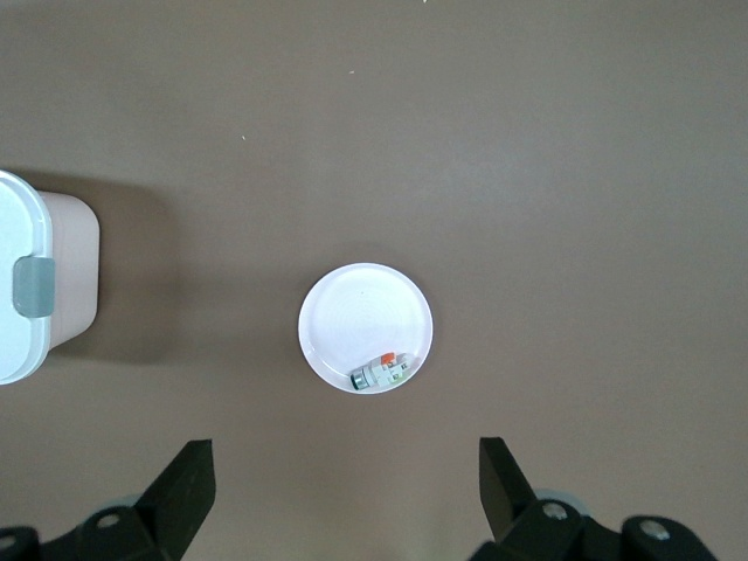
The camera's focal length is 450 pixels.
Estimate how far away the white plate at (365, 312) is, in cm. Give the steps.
Real size ≈ 18.3 cm
Edges: (298, 328), (431, 328)
Apparent size = 431 - 298 = 133 px
Distance = focal length · real size / apparent size = 450 · 18.3 / 133 = 61.9 cm
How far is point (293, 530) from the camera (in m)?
0.682
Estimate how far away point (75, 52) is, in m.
0.593
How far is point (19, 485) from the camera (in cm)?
68.1
